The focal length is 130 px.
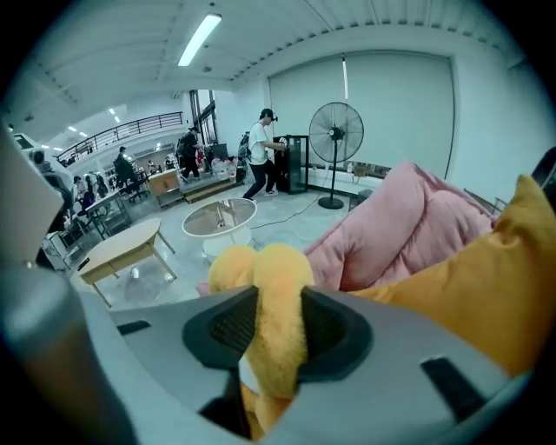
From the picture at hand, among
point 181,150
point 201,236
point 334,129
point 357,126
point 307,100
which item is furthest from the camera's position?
point 181,150

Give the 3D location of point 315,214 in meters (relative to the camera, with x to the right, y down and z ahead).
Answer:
(0.527, -0.073, 1.747)

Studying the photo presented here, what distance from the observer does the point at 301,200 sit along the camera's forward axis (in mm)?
2160

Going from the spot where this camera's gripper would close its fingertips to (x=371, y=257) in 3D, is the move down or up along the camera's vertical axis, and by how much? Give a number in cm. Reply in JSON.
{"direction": "down", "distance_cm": 3.9}

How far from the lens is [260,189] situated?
7.408 feet

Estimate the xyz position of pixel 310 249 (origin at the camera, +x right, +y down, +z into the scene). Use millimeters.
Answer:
(87, 80, 332)

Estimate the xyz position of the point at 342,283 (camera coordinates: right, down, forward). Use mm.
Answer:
(174, 171, 305)

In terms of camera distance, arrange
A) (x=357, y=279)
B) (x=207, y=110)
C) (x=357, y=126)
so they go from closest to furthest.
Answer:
(x=357, y=279) → (x=357, y=126) → (x=207, y=110)

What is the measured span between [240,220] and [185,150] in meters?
3.120

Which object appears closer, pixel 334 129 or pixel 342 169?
pixel 334 129

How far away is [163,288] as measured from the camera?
865 mm

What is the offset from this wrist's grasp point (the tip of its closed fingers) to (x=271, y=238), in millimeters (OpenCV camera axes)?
(-57, 152, 1279)

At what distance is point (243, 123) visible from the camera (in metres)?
2.913

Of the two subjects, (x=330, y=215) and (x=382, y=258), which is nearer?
(x=382, y=258)

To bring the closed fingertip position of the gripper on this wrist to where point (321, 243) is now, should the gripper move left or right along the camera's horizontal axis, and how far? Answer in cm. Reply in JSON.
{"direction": "right", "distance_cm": 12.2}

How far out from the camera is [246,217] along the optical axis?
1011 mm

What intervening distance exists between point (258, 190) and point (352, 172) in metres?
1.698

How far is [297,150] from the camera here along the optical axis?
210.5 centimetres

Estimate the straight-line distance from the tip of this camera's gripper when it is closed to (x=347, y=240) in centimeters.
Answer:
26.0

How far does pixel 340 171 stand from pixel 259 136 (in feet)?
4.830

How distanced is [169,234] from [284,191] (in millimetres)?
2099

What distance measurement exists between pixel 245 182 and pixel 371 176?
2.690 meters

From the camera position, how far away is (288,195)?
7.724 feet

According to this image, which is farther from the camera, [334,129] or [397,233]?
[334,129]

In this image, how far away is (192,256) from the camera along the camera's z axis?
119.9 cm

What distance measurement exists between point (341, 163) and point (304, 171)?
0.700m

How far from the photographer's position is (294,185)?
2.385m
